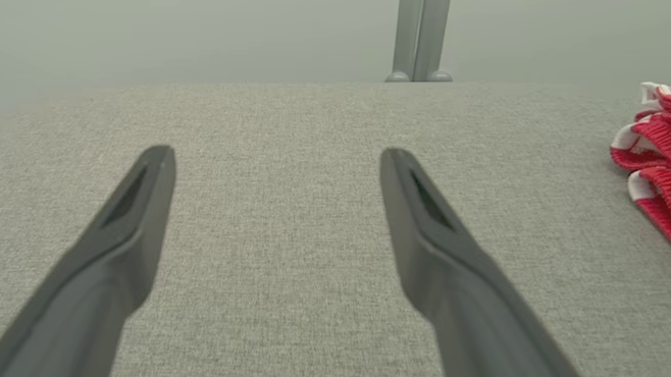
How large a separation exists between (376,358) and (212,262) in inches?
3.76

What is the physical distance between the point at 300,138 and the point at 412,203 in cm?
27.7

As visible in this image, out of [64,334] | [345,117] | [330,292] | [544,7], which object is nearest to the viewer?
[64,334]

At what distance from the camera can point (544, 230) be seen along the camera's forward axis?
0.29 metres

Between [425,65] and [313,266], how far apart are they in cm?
59.7

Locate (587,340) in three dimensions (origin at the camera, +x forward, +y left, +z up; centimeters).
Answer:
(24.1, -11.0, -6.6)

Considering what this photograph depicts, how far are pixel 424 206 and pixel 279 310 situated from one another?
0.535 feet

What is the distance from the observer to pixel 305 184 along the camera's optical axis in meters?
0.32

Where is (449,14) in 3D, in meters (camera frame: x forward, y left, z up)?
(0.743, -0.169, 0.259)

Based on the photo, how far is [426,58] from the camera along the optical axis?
0.78 meters

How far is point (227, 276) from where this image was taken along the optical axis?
0.26 metres

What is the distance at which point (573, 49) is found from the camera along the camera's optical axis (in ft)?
2.60

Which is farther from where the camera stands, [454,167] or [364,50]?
[364,50]

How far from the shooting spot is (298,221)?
289 mm

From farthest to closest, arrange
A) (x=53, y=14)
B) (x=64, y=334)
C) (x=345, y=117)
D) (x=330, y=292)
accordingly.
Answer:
1. (x=53, y=14)
2. (x=345, y=117)
3. (x=330, y=292)
4. (x=64, y=334)

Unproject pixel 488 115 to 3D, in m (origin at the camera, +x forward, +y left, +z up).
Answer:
(0.406, -0.120, 0.058)

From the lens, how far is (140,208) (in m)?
0.08

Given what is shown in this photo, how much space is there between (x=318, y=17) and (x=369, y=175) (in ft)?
1.54

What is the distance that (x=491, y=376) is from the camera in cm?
6.8

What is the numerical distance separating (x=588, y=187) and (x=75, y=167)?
13.26 inches

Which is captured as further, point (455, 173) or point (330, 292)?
point (455, 173)

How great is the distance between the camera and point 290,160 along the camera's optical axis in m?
0.34

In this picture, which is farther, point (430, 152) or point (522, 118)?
point (522, 118)
